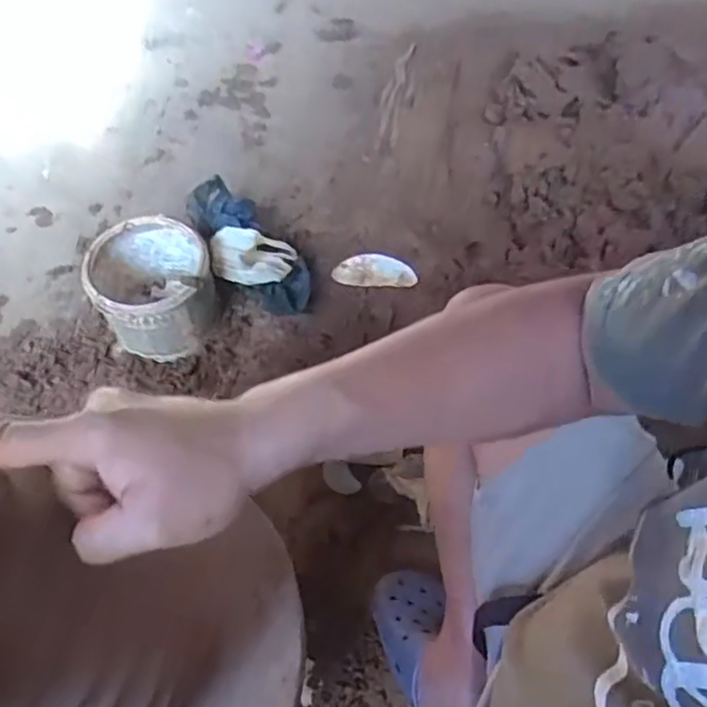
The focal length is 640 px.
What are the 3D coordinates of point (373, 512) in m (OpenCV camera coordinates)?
(0.029, 0.226, 0.873)

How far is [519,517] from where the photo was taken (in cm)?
57.9

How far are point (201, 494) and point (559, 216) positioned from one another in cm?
81.2

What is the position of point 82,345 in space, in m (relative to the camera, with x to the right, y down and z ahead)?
(-0.430, -0.006, 1.030)

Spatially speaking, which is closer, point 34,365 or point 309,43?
point 34,365

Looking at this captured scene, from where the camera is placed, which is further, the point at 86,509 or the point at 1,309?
the point at 1,309

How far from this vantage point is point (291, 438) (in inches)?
13.78

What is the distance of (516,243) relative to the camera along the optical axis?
1053mm

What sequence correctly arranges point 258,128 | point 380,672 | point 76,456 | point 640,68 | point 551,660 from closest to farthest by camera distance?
point 76,456, point 551,660, point 380,672, point 640,68, point 258,128

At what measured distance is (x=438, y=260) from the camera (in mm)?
1097

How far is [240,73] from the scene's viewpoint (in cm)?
141.0

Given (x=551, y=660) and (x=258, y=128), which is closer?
(x=551, y=660)

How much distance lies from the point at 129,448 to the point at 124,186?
3.386ft

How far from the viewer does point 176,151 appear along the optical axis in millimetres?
1223

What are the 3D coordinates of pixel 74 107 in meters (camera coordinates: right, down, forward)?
(-0.621, -0.539, 1.504)

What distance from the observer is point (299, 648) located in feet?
1.784

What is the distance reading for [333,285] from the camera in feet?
3.582

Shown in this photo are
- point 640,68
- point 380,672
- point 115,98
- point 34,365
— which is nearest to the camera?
point 380,672

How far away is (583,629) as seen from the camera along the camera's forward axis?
0.353m

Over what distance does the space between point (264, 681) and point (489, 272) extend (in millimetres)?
704

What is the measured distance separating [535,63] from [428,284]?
1.414 feet

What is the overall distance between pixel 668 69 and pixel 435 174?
16.81 inches

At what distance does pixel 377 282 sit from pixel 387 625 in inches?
22.15
